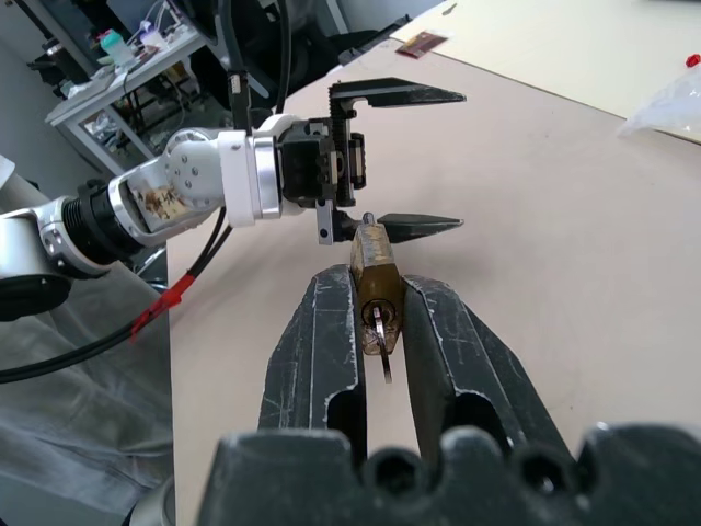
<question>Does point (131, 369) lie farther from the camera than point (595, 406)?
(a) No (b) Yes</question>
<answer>b</answer>
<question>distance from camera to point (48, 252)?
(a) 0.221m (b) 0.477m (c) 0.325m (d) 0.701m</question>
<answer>c</answer>
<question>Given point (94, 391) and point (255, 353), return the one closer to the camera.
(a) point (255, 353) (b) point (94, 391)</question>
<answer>a</answer>
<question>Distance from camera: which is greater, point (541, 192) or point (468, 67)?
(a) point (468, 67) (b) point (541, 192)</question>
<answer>a</answer>
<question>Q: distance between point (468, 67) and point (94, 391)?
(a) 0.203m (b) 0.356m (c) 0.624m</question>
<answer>c</answer>
